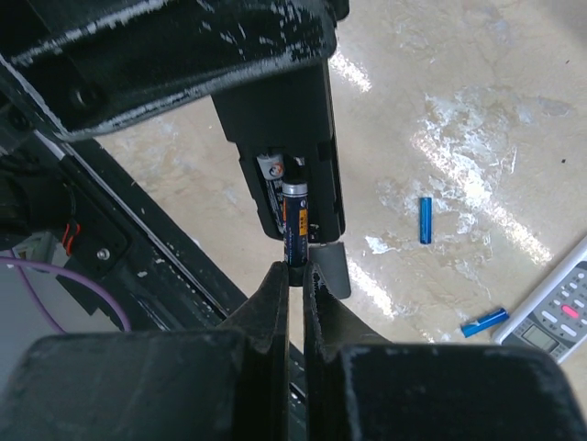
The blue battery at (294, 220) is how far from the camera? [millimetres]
131 mm.
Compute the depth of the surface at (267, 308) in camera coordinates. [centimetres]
9.3 cm.
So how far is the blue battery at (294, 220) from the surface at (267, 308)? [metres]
0.045 m.
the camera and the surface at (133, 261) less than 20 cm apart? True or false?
False.
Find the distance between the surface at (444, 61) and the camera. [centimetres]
31.4 cm.
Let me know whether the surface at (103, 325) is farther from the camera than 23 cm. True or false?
True.
